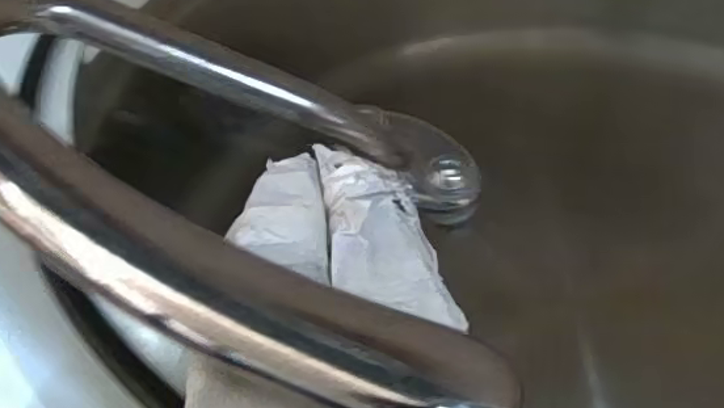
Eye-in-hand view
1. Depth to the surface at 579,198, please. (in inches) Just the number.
12.6
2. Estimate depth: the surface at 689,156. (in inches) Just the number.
13.2
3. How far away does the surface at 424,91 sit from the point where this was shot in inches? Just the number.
13.6
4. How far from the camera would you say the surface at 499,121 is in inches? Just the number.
13.4
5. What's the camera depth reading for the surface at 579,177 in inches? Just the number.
12.9
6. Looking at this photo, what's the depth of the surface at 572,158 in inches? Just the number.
13.2
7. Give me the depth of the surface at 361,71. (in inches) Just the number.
13.6
